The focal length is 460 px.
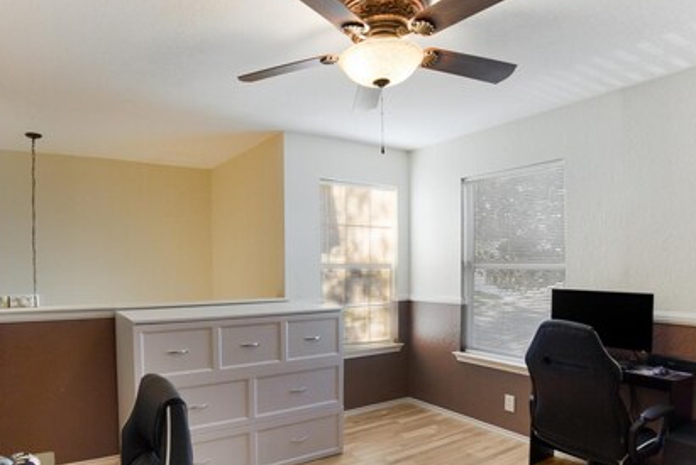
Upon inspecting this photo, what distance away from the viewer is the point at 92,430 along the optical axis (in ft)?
9.12

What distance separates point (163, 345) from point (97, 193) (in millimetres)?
2509

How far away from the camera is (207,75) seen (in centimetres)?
259

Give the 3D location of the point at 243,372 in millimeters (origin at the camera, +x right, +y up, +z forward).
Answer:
(-670, -889, 2770)

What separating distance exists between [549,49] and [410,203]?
2147 millimetres

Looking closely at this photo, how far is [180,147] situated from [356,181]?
1.64 metres

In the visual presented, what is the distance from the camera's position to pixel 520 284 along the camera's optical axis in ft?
12.2

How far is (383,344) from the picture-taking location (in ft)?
14.1

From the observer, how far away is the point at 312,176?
3879 millimetres

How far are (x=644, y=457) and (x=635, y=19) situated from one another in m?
2.08

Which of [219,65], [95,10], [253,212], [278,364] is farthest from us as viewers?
[253,212]

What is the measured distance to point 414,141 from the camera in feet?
13.9

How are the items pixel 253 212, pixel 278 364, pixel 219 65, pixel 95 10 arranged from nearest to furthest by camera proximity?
pixel 95 10 → pixel 219 65 → pixel 278 364 → pixel 253 212

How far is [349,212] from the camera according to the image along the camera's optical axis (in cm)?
419

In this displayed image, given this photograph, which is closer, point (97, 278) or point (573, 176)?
point (573, 176)

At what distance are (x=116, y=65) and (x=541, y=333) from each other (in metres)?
2.69

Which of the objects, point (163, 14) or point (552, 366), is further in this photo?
point (552, 366)

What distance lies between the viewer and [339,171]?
13.4 feet

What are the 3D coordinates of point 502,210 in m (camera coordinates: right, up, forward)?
(1.19, 0.16, 3.87)

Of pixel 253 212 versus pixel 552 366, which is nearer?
pixel 552 366

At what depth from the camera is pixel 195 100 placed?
2.97 meters

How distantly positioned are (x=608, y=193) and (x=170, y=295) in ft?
12.9

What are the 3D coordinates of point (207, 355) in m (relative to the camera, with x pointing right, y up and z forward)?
(-0.86, -0.76, 2.66)
